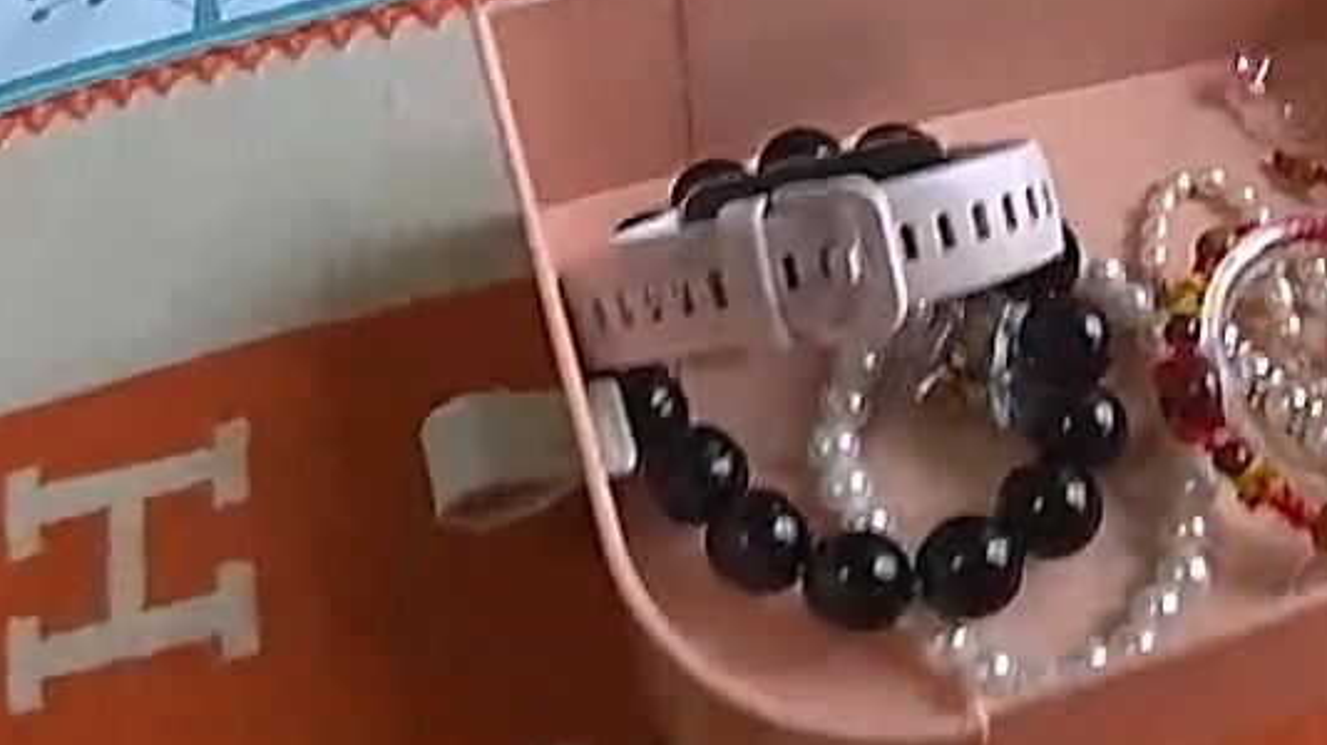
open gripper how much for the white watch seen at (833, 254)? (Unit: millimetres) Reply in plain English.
The breadth of the white watch seen at (833, 254) is about 21 mm.

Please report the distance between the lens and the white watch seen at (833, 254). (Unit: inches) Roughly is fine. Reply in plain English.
The distance from the camera to the white watch seen at (833, 254) is 7 in.

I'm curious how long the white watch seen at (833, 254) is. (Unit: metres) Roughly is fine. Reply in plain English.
Based on the photo, the length of the white watch seen at (833, 254) is estimated at 0.07 m.

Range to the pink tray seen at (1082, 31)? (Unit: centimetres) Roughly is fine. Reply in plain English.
The distance between the lens and the pink tray seen at (1082, 31) is 26 cm.

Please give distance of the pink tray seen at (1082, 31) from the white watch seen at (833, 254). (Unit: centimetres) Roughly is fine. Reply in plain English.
The distance separating the pink tray seen at (1082, 31) and the white watch seen at (833, 254) is roughly 10 cm.

